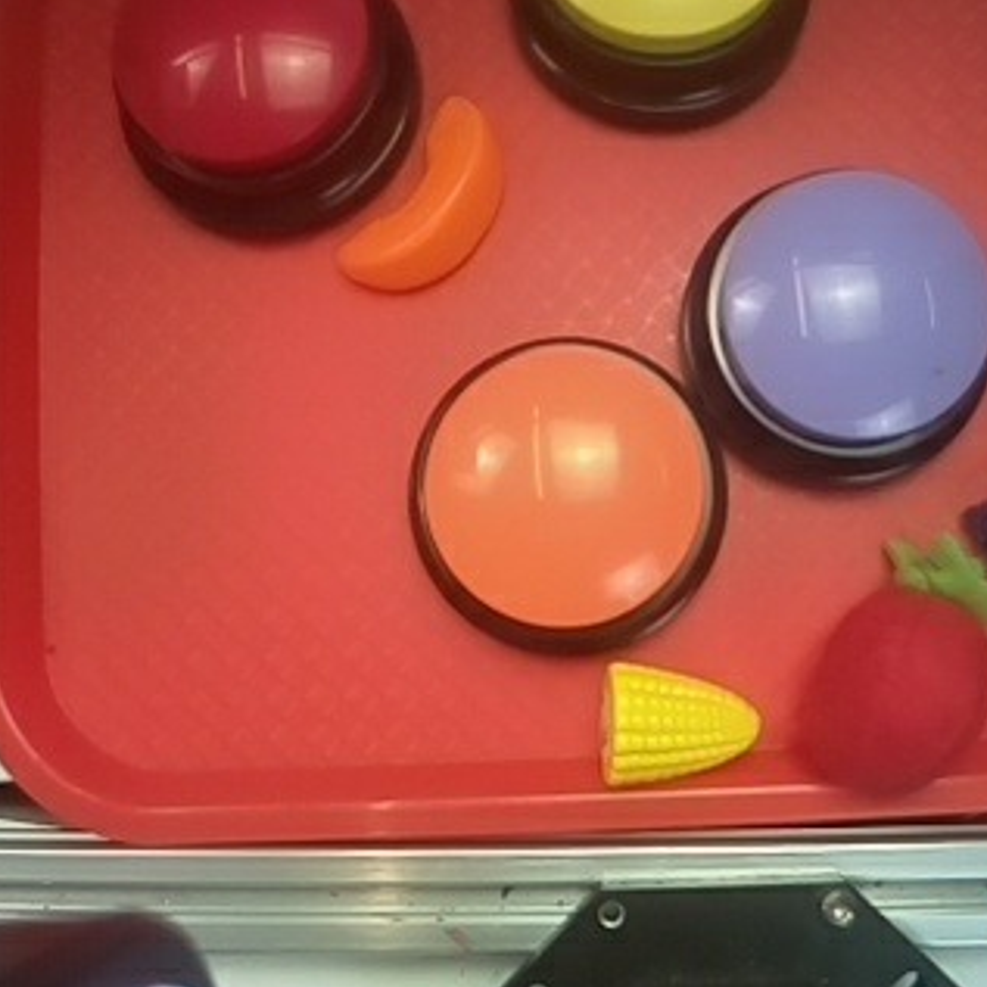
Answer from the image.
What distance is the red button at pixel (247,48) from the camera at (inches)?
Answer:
It's 10.2 inches away.
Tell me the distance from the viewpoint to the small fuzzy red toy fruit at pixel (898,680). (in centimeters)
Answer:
25.7 centimeters.
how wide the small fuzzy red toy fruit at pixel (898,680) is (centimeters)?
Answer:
Approximately 4.5 centimeters.
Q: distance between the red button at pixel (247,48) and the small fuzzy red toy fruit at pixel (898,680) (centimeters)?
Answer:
It's about 23.4 centimeters.
